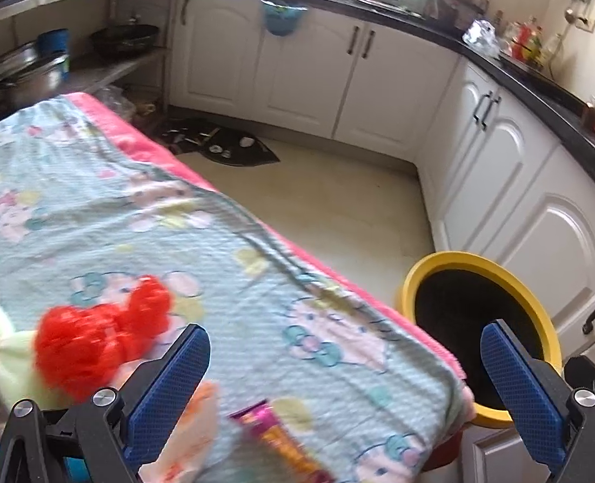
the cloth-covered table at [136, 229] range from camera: 31.7 centimetres
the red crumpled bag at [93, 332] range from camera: 17.8 centimetres
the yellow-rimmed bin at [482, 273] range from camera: 45.8 centimetres
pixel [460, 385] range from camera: 25.3 centimetres
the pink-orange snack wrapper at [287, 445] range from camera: 18.9 centimetres
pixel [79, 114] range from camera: 44.7 centimetres
